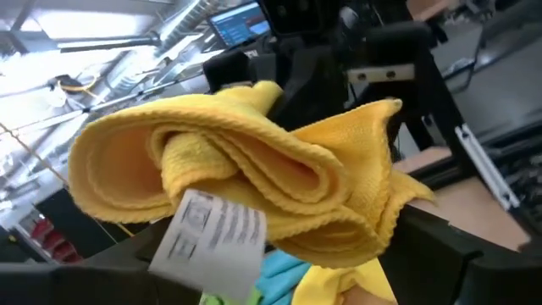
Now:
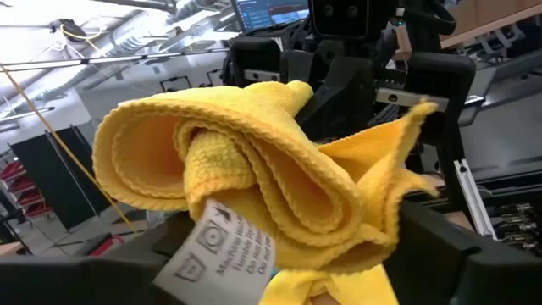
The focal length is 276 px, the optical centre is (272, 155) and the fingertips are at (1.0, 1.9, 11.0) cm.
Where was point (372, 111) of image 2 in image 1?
[345, 94]
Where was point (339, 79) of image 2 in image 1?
[303, 71]
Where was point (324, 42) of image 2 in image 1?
[285, 41]
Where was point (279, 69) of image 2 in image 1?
[249, 76]
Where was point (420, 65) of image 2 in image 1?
[376, 40]
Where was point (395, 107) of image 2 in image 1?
[368, 85]
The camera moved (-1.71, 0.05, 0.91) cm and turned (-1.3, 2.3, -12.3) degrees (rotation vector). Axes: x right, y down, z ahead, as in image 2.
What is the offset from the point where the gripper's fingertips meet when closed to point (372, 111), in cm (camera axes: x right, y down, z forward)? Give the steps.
Match in image 1: (345, 94)
Lens distortion: small
Corrected for the turn = (345, 94) rotated by (1.3, -2.3, 12.3) degrees = (346, 104)
Disparity in x = 346 - 372 = -26 px
Pixels from centre = 346 - 272 = 74 px
Depth = (focal length * move right - pixels from centre * move ahead) / disparity = (276 * (-1.71) - 74 * 0.91) / (-26) = (-471.96 - 67.34) / (-26) = -539.3 / (-26) = 20.7 cm
Right of the camera = (x - centre x) * depth / focal length = (372 - 272) * 20.7 / 276 = 7.5 cm
Down from the camera = (y - centre y) * depth / focal length = (111 - 155) * 20.7 / 276 = -3.3 cm
Offset = (right, down, depth) - fingertips = (7.5, -3.3, 20.7) - (1.0, 1.9, 11.0) = (6.5, -5.2, 9.7) cm
Is that point where the fingertips would close? no
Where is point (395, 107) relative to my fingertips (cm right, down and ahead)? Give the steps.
Match in image 1: (368, 85)
Lens distortion: small
Corrected for the turn = (368, 85) rotated by (1.3, -2.3, 12.3) degrees = (369, 100)
Disparity in x = 369 - 395 = -26 px
Pixels from centre = 369 - 272 = 97 px
Depth = (focal length * move right - pixels from centre * move ahead) / disparity = (276 * (-1.71) - 97 * 0.91) / (-26) = (-471.96 - 88.27) / (-26) = -560.23 / (-26) = 21.5 cm
Right of the camera = (x - centre x) * depth / focal length = (395 - 272) * 21.5 / 276 = 9.6 cm
Down from the camera = (y - centre y) * depth / focal length = (107 - 155) * 21.5 / 276 = -3.7 cm
Offset = (right, down, depth) - fingertips = (9.6, -3.7, 21.5) - (1.0, 1.9, 11.0) = (8.6, -5.6, 10.5) cm
Is that point where the fingertips would close? no
